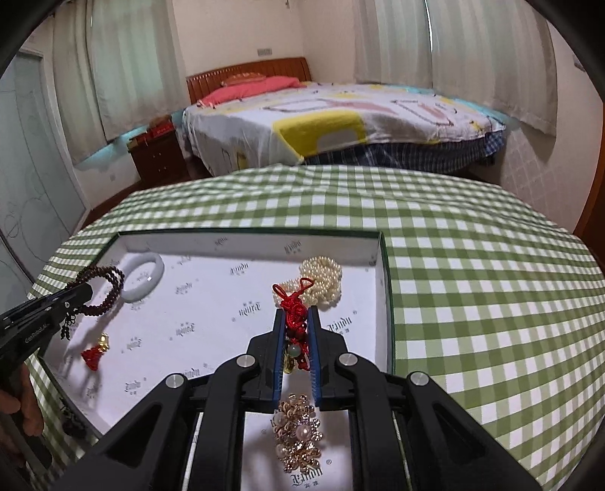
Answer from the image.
Question: For the log: distance between the green checked tablecloth at 473,295 and the shallow white-lined tray at 382,302?
Answer: about 9.7 centimetres

Question: For the log: distance between point 286,381 and point 148,117?
Answer: about 242.1 centimetres

Question: For the log: distance between point 449,332 and point 379,80?
Answer: about 198.5 centimetres

Question: For the log: distance between point 363,216 and point 414,335?
Answer: about 14.3 centimetres

Question: Which of the green checked tablecloth at 473,295 and point 148,117 is at the front, depth-wise?
Answer: the green checked tablecloth at 473,295

Question: Along the optical axis, what's the offset from point 449,332 to point 363,216?
Answer: about 10.5 centimetres

Question: From the camera's point of view, which is nearer: the shallow white-lined tray at 382,302 or point 379,80?
Answer: the shallow white-lined tray at 382,302

Question: Give the depth of point 414,335 relative to the camera.
Answer: about 14.6 centimetres

